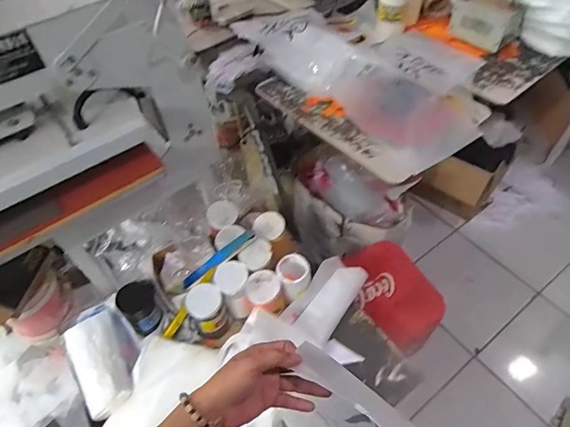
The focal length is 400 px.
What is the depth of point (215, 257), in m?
1.173
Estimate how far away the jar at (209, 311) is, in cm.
116.4
